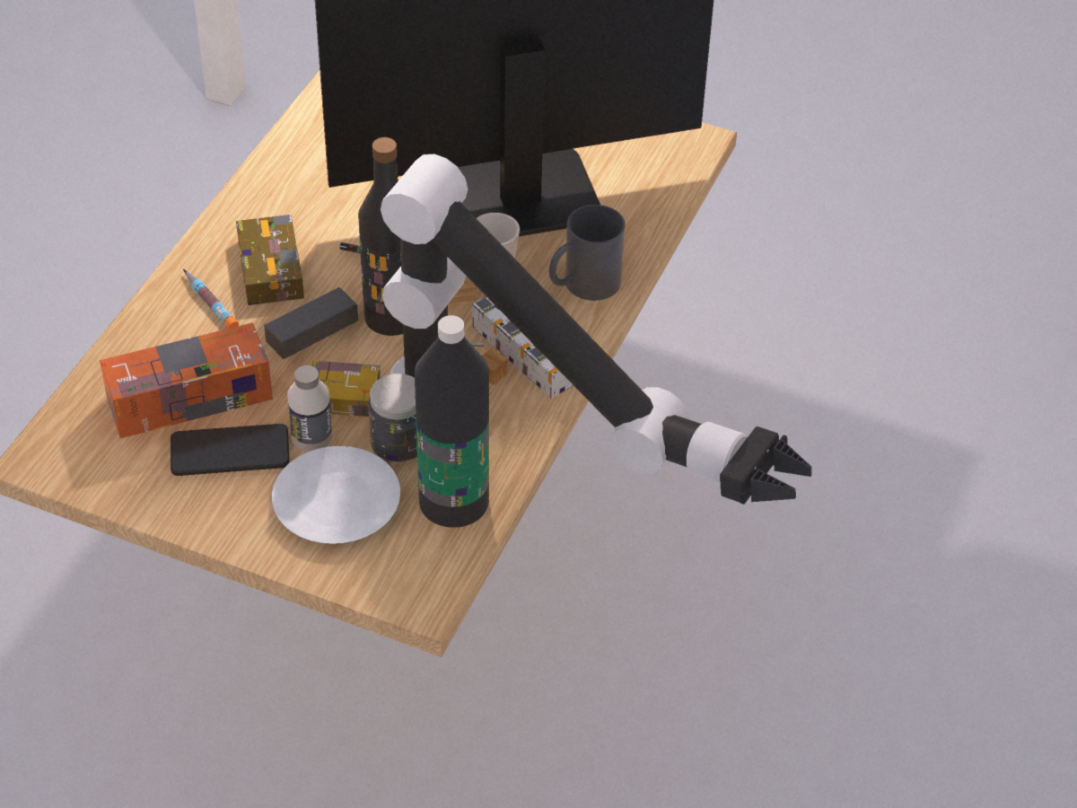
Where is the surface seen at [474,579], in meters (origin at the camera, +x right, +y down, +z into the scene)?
(-0.078, 0.213, 2.513)

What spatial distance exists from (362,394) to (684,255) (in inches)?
51.90

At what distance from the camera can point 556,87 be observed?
2860mm

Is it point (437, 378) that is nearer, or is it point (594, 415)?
point (437, 378)

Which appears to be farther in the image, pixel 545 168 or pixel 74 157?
pixel 74 157

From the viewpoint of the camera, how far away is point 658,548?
3385 mm

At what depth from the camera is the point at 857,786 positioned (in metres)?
3.081

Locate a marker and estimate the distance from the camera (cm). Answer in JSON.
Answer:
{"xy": [212, 301], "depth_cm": 281.2}

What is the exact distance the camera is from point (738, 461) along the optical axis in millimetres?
2507

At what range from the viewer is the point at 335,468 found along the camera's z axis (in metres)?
2.622

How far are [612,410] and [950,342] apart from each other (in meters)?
1.344

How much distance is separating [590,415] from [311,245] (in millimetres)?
823

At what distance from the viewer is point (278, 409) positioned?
269.8 centimetres

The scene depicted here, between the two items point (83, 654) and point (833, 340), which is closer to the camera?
point (83, 654)

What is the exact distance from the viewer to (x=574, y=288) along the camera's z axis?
112.05 inches

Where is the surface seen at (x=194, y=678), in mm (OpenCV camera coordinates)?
(-531, 423, 3192)

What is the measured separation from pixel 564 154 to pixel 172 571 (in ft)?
3.085

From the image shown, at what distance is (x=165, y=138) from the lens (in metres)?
4.069
